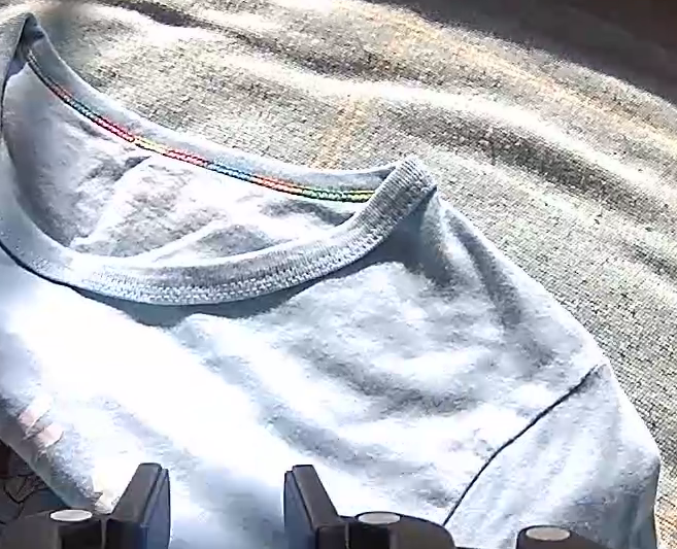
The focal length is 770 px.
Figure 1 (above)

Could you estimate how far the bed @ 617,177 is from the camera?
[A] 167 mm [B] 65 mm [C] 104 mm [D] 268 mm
D
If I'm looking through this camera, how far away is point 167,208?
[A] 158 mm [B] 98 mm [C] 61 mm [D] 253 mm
D
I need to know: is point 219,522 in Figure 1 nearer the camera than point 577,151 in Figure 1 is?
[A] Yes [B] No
A
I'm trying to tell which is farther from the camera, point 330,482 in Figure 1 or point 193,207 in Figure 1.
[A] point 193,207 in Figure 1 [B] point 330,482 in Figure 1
A
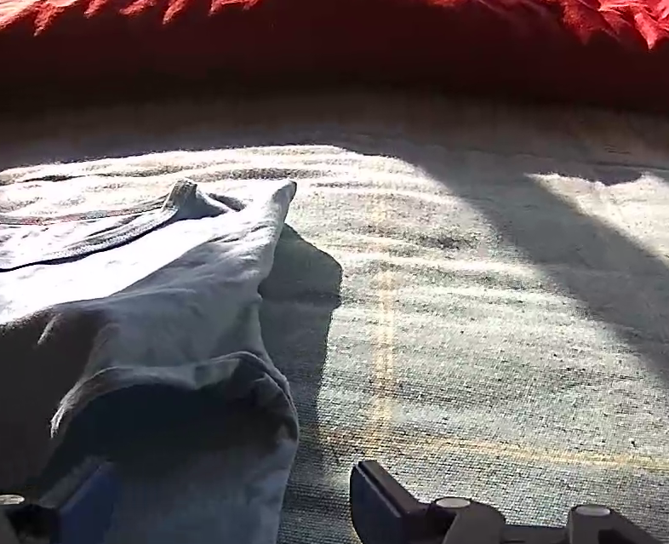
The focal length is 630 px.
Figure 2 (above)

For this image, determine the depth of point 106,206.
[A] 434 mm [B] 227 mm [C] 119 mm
A
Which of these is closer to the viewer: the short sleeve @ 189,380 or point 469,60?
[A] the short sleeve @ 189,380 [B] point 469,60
A
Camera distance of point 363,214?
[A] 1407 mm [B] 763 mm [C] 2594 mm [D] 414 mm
D
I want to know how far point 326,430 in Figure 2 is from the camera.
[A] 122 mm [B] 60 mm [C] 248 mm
C
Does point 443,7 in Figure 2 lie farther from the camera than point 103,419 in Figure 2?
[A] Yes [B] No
A
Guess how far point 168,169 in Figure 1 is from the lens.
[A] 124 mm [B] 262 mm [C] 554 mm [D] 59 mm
B
